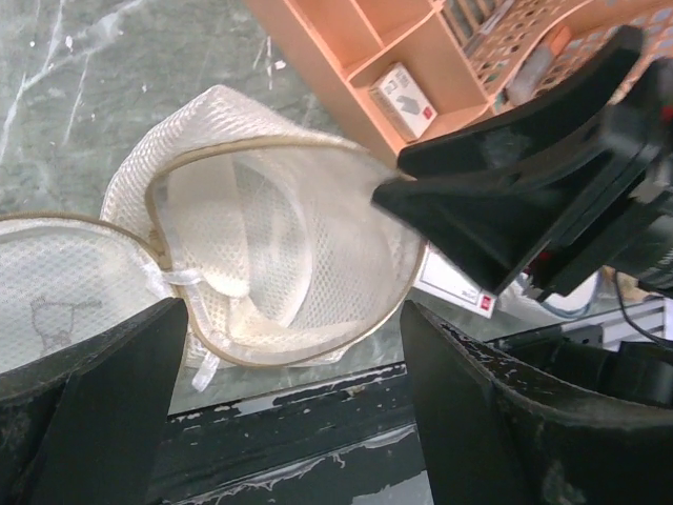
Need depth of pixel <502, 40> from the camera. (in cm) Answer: It's roughly 42.5 cm from the lens.
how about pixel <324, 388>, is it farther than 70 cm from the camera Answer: No
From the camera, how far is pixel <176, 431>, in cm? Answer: Approximately 31.5 cm.
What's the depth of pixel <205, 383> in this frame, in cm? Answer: That's 30.4 cm.
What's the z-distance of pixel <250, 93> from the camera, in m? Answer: Roughly 0.334 m.
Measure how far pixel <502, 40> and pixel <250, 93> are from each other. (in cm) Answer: Around 24.6 cm.
